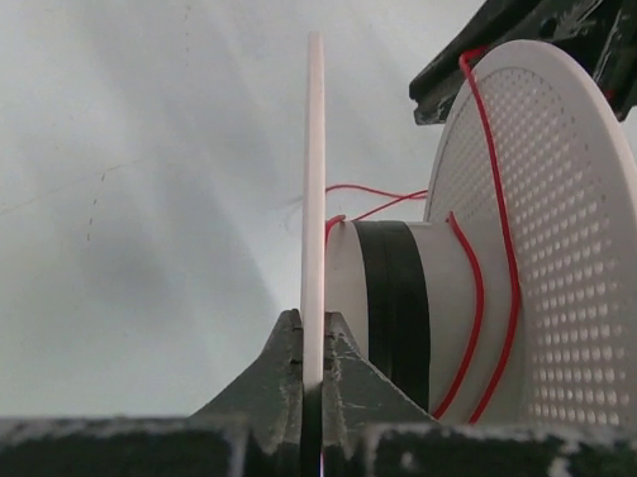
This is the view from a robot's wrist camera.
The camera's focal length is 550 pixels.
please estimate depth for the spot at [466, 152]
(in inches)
approx. 7.8 in
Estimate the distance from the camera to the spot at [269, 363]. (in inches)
approx. 4.0 in
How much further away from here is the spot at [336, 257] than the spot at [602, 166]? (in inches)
approx. 2.1 in
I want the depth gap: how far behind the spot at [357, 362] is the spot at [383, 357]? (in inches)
approx. 2.0 in
